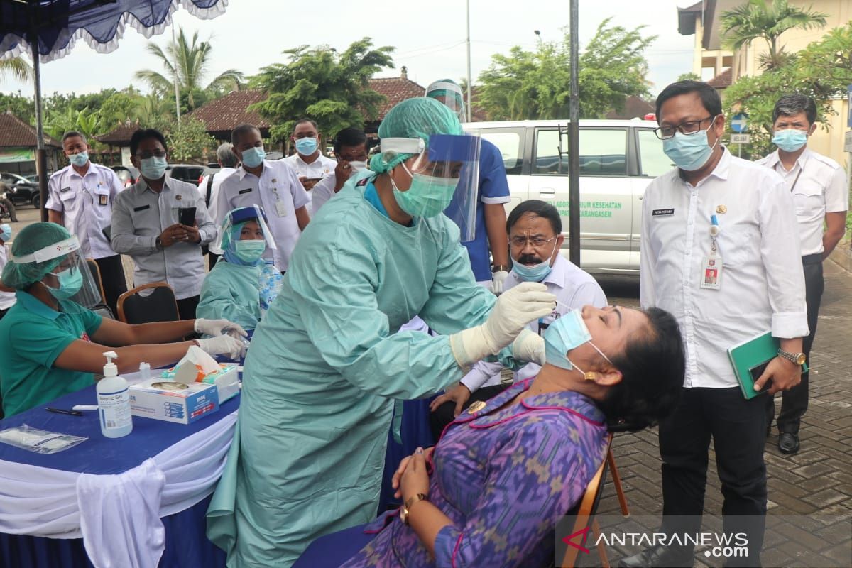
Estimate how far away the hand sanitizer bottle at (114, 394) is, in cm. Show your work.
Edges: (108, 351), (117, 438)
Physical size ≈ 26.6 cm
Size in the image = √((117 − 108)² + (438 − 351)²) = 87 px
Focal length ≈ 670 px
Depth = focal length × physical size / size in the image = 670 × 26.6 / 87 = 204.9 cm
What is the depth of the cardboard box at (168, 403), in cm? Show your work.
Edges: (129, 395), (219, 406)
Physical size ≈ 29.7 cm
Size in the image = √((219 − 129)² + (406 − 395)²) = 91 px
Depth = focal length × physical size / size in the image = 670 × 29.7 / 91 = 218.7 cm
